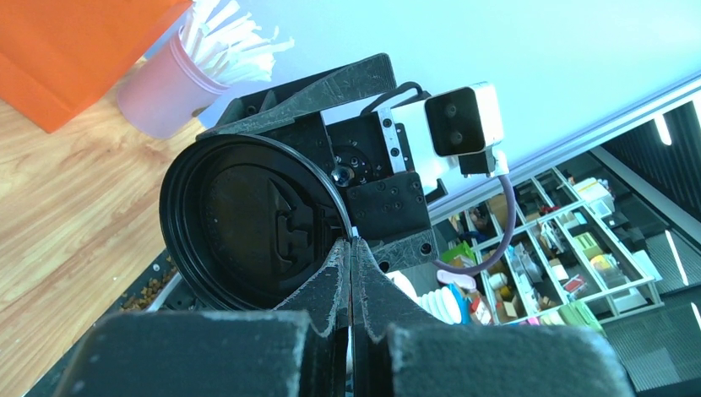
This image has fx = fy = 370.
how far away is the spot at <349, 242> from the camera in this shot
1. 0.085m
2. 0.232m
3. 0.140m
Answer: 3. 0.140m
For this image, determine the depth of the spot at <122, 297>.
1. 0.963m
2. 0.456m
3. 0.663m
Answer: 2. 0.456m
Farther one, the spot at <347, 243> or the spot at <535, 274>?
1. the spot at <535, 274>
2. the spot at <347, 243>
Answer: 1. the spot at <535, 274>
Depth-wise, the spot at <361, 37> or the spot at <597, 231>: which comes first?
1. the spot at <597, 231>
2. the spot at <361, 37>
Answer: 2. the spot at <361, 37>
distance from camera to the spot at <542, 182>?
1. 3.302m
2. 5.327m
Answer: 2. 5.327m
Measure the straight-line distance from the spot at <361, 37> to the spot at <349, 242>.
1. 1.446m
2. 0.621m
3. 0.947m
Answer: 2. 0.621m
